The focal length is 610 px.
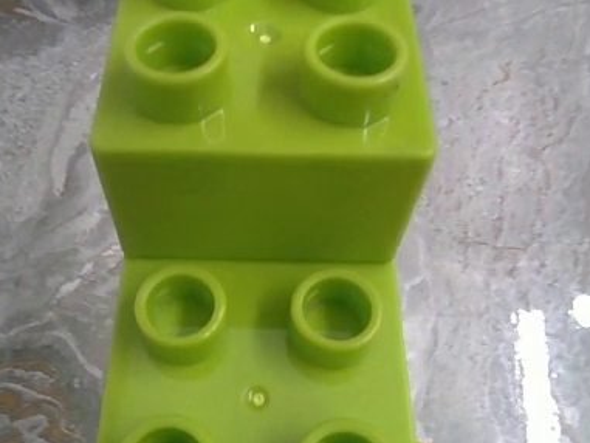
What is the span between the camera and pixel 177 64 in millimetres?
61

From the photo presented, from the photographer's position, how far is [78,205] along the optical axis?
19.2 cm

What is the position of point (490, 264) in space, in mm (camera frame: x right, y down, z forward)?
(62, 14, 198)

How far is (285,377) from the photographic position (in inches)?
2.38

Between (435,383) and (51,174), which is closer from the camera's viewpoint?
(435,383)

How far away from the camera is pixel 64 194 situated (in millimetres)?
193

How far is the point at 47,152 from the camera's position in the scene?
0.658 feet

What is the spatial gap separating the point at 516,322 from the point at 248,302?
145mm

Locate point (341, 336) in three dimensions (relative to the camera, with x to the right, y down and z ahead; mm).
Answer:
(5, 12, 65)

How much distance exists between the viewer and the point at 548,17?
0.26 metres

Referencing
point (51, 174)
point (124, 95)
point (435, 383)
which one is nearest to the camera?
point (124, 95)

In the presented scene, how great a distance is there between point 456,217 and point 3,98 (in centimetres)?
16.2

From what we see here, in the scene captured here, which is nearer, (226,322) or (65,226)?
(226,322)

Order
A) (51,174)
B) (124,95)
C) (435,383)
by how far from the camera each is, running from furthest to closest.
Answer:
(51,174) > (435,383) > (124,95)

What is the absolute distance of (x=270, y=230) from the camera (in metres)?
0.06

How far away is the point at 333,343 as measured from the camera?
59 mm

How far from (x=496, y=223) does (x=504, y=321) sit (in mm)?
34

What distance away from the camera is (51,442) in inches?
6.07

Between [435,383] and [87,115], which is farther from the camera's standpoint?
[87,115]

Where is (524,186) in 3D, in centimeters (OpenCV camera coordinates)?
(7.8, -1.2, 21.5)

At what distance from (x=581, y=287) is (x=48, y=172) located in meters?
0.17

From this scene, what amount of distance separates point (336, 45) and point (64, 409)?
13.6 centimetres
